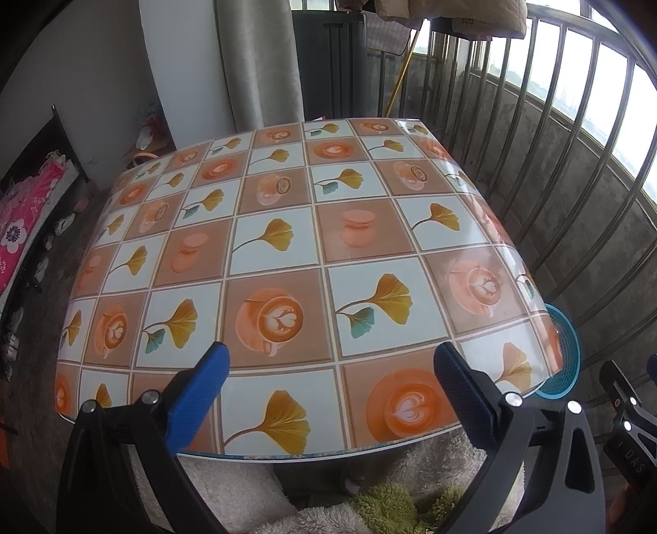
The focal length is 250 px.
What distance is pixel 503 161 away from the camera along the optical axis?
0.858 m

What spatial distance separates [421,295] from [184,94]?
1072 millimetres

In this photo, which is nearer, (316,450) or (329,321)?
(316,450)

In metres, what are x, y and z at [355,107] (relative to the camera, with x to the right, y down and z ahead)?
(0.113, -0.705, 0.888)

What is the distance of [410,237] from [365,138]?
25.8cm

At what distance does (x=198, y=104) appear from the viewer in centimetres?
72.5

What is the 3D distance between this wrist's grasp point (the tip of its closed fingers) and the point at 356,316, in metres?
0.084

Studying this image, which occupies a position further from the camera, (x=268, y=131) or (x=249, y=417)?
(x=268, y=131)

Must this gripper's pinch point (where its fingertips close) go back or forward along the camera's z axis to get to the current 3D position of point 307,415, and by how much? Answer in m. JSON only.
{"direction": "forward", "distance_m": 0.037}

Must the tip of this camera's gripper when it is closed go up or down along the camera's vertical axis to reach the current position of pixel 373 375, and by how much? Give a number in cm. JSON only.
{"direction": "down", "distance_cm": 4.3}

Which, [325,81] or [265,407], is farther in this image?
[325,81]

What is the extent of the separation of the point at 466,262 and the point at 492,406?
20.6 cm

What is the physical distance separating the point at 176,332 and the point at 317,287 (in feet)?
0.475

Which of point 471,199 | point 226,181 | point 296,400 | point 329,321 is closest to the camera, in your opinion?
point 296,400

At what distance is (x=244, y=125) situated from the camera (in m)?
0.781

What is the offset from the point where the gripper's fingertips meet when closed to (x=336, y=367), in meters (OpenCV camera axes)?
(0.007, 0.037, 0.058)

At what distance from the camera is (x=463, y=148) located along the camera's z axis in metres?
1.143

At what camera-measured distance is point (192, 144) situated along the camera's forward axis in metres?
0.861

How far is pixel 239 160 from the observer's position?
38.8 centimetres

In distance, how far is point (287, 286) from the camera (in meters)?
0.231

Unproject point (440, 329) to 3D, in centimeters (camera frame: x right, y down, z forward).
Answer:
(9.4, 4.6, 19.5)

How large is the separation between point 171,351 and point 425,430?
8.97 inches

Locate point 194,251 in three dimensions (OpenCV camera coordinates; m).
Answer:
(-0.156, -0.028, 0.265)

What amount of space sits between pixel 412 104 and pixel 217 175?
1.581 m

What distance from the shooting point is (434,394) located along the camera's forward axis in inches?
6.52

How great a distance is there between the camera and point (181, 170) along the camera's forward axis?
39.5cm

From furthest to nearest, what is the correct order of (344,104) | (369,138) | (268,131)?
1. (344,104)
2. (268,131)
3. (369,138)
